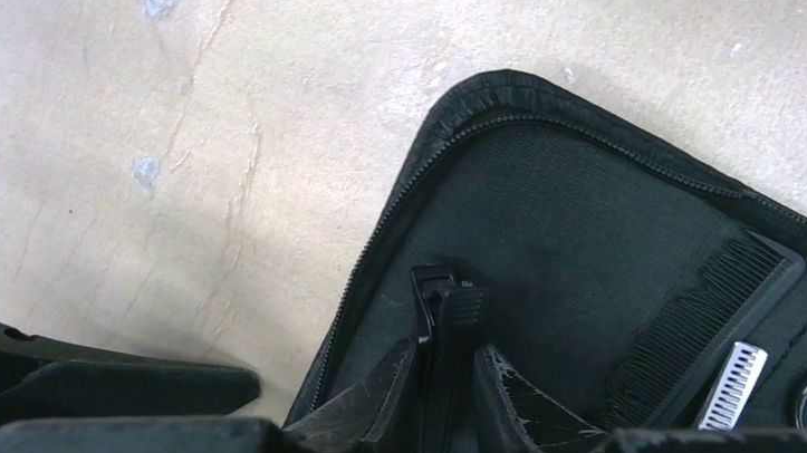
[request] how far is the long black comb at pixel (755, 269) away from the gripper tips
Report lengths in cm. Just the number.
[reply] 9.0
